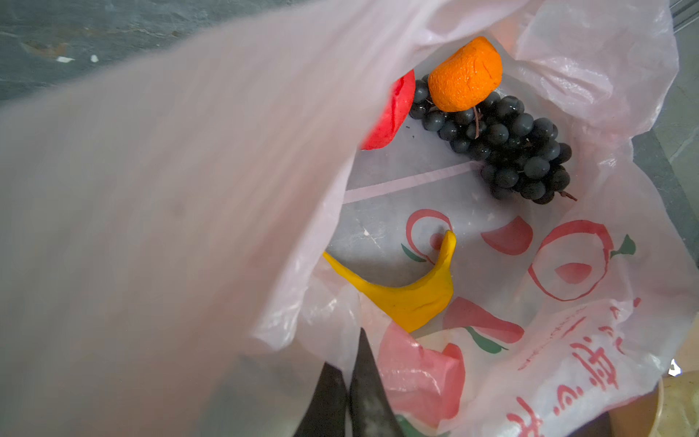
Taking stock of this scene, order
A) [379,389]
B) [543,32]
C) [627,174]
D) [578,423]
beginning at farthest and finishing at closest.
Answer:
1. [627,174]
2. [543,32]
3. [578,423]
4. [379,389]

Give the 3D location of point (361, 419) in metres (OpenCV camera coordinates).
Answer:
(0.004, 0.050, 0.063)

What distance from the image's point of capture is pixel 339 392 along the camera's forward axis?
69 mm

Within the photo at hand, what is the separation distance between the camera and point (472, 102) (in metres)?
0.203

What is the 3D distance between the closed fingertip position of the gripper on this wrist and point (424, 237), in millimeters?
132

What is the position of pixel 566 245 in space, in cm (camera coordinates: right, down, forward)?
(18.0, 2.6, 20.1)

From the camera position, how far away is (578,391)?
0.112 meters

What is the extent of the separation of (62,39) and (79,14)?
0.97 inches

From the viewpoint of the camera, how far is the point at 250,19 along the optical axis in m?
0.221

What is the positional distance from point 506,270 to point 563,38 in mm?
167

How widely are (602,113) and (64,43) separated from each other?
1.307 ft

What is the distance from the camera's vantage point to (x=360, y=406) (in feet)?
0.218

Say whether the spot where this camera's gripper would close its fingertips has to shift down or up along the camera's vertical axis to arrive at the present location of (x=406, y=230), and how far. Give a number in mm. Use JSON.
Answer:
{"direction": "up", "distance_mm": 37}

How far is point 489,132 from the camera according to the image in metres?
0.221

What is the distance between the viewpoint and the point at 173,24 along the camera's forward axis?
0.194m

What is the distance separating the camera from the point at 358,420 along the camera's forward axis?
0.206 feet

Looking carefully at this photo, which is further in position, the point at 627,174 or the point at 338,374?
the point at 627,174

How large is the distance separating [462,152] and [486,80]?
0.068 meters

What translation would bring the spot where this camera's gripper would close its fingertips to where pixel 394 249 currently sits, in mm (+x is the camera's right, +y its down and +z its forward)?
(38, -24, 98)

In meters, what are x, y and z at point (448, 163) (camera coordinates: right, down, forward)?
(0.100, -0.045, 0.240)

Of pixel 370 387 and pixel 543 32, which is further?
pixel 543 32

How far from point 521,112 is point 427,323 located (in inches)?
7.40

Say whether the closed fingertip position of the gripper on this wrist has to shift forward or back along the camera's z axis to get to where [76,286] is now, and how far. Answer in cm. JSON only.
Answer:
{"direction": "forward", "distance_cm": 3.3}

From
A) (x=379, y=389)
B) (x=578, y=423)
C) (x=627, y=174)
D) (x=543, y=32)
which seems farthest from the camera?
(x=627, y=174)

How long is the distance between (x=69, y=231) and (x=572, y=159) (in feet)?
1.208

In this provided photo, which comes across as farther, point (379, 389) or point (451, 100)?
point (451, 100)

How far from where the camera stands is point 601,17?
0.151m
